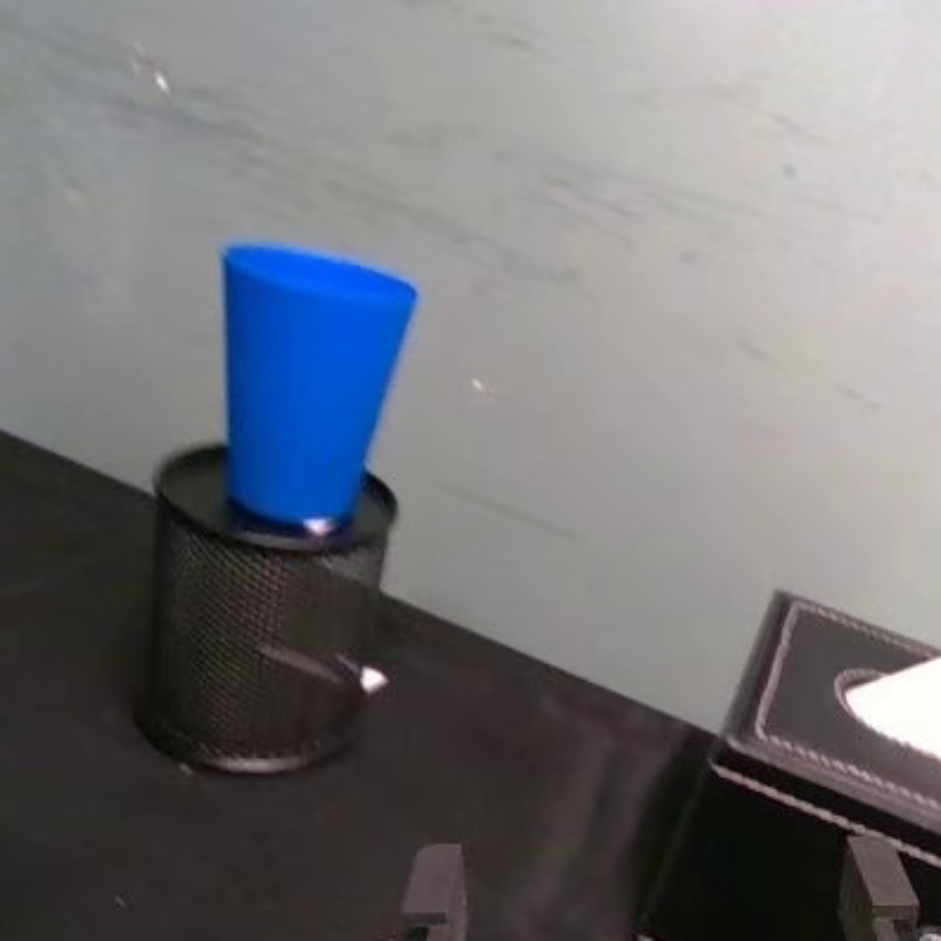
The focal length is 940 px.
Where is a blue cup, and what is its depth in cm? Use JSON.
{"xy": [316, 325], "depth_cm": 28.3}
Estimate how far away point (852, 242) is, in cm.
59.8
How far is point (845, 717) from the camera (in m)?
0.306
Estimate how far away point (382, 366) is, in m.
0.303
